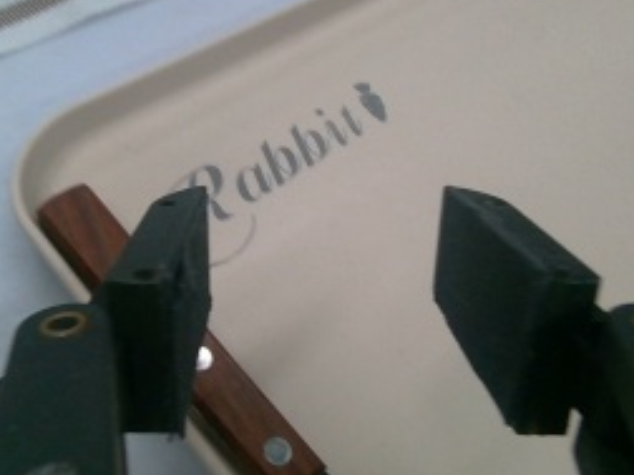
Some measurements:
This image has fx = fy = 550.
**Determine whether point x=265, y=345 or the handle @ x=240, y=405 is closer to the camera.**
The handle @ x=240, y=405

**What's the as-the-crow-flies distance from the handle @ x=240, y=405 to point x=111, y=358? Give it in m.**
About 0.065 m

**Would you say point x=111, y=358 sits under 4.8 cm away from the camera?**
No

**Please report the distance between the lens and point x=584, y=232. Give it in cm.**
About 19.0 cm

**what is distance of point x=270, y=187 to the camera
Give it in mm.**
About 174 mm

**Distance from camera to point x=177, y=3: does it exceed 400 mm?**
No

